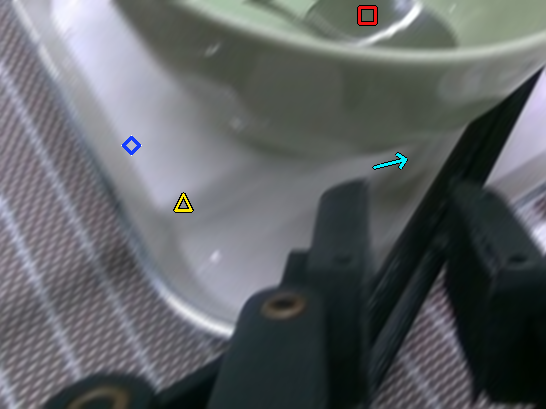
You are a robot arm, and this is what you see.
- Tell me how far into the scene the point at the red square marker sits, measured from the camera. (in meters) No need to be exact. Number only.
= 0.14
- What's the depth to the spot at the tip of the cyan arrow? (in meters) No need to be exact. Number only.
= 0.14
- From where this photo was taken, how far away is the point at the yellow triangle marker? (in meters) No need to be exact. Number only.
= 0.14
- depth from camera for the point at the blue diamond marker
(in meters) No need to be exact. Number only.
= 0.15
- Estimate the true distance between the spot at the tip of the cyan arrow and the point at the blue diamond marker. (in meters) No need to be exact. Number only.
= 0.08
